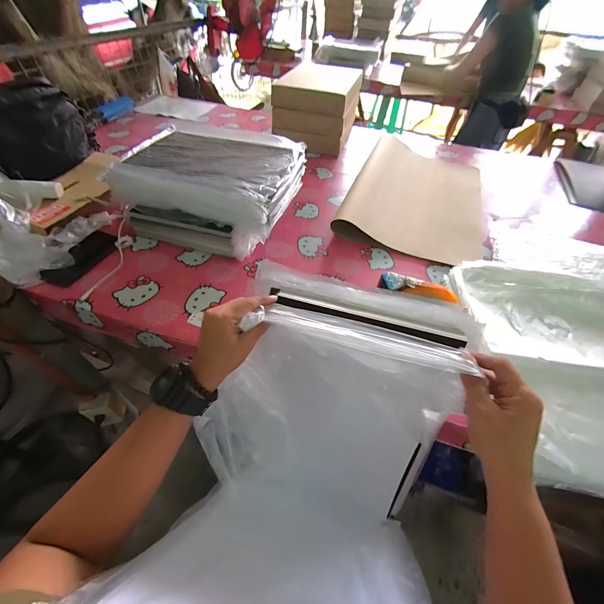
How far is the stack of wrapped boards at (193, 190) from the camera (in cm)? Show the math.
Edge pixels: (113, 166), (288, 206)
Actual size ≈ 46.9 cm
Apparent size = √((288 - 113)² + (206 - 166)²) = 180 px
Focal length ≈ 280 px
Distance from the camera = focal length · actual size / apparent size = 280 · 46.9 / 180 = 73.0 cm
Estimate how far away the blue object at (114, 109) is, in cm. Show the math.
Edge pixels: (101, 116), (133, 100)
Actual size ≈ 14.9 cm
Apparent size = √((133 - 101)² + (116 - 100)²) = 36 px
Distance from the camera = focal length · actual size / apparent size = 280 · 14.9 / 36 = 115.9 cm
